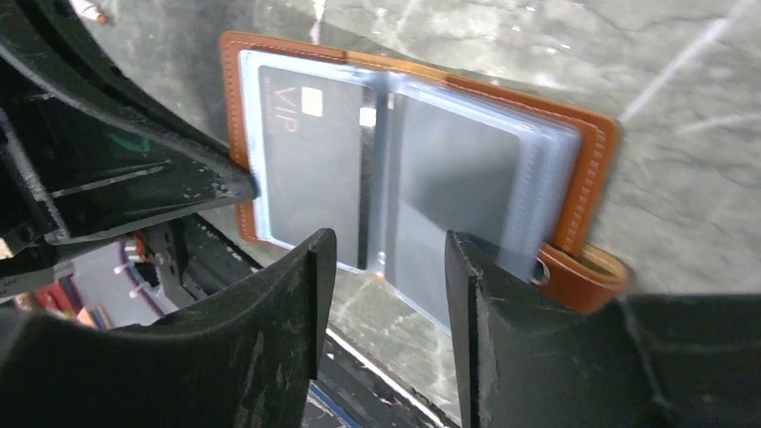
Q1. Align with the card holder at [570, 263]: left or right?
A1. right

Q2. fingers to the dark grey VIP credit card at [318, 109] how far
A2. about 60mm

Q3. What's the z-distance of the card holder at [570, 263] from the camera?
A3. about 141mm

